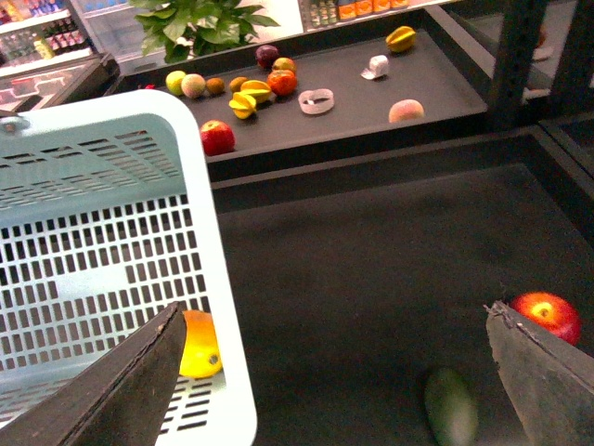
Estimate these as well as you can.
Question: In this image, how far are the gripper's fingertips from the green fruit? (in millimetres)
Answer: 414

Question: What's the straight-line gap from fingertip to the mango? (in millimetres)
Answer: 303

